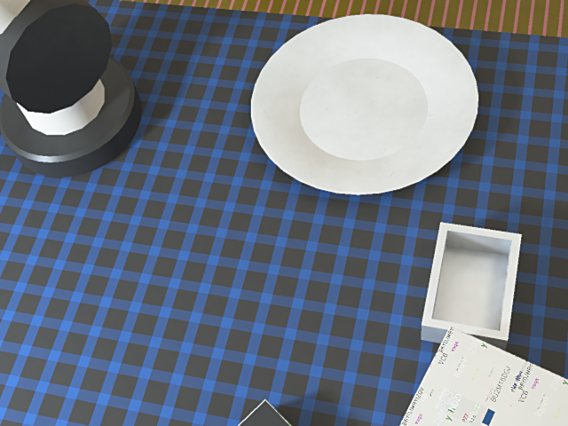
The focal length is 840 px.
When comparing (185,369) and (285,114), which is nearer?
(185,369)

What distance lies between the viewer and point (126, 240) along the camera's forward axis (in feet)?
2.595

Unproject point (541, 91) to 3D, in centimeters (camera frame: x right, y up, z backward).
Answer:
(25.2, 11.8, -81.6)

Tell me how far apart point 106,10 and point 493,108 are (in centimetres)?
44.7

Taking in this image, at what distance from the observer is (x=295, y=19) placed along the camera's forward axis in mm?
907

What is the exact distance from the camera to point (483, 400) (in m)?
0.606

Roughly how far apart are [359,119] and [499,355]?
0.967ft

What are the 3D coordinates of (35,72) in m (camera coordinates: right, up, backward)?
(-0.212, 0.120, -0.714)

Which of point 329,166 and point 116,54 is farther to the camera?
point 116,54

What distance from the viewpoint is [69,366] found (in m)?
0.732

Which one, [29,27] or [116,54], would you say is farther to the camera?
[116,54]

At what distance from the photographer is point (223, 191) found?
805mm

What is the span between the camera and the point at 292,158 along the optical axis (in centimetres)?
79.7

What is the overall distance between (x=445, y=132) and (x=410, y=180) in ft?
0.217

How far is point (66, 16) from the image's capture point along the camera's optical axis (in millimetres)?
702

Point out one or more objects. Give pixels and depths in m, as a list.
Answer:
- plate (364, 104): 0.831 m

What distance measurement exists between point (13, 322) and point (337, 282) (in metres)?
0.297

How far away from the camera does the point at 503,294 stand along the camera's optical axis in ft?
2.325
